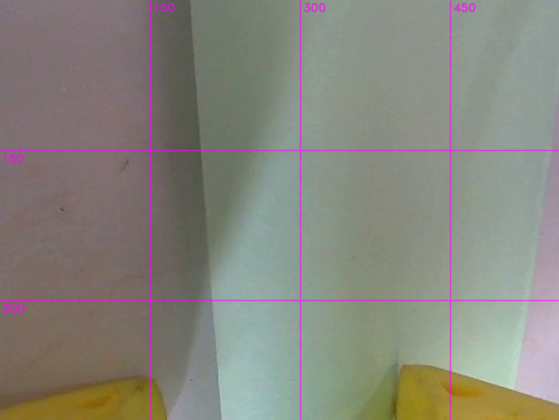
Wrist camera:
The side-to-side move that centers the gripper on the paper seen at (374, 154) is 20 mm to the right.
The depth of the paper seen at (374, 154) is 95 mm.
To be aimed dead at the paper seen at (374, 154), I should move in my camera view up.
